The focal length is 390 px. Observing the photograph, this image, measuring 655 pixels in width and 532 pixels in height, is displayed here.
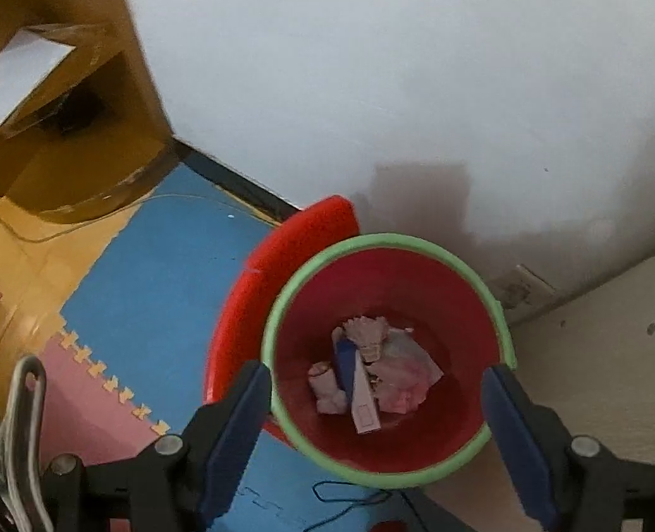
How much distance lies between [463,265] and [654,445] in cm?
25.7

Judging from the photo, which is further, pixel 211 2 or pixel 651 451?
pixel 211 2

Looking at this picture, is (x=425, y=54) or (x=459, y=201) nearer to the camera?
(x=425, y=54)

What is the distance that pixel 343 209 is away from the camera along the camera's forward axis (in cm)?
43.3

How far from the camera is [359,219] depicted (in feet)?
2.33

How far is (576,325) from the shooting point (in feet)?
1.42

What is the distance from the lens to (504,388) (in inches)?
3.52

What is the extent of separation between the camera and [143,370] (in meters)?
0.80

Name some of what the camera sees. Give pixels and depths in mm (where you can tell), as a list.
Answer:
- wooden desk (10, 24)
- red tub (387, 288): 502 mm
- thin cable (335, 515)
- blue-and-white strip (355, 385): 512 mm

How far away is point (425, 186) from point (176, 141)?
67.8 cm

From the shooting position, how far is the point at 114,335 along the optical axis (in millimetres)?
828

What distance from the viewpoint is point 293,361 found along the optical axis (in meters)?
0.47

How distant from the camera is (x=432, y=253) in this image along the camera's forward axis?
0.39 meters

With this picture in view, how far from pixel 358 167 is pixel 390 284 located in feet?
0.65

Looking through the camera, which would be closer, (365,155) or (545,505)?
(545,505)

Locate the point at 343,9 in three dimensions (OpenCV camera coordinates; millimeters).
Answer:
(9, -269, 343)

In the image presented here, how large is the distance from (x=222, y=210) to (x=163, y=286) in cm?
23.9

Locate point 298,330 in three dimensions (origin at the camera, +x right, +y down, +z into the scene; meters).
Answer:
(-0.035, 0.076, 0.455)
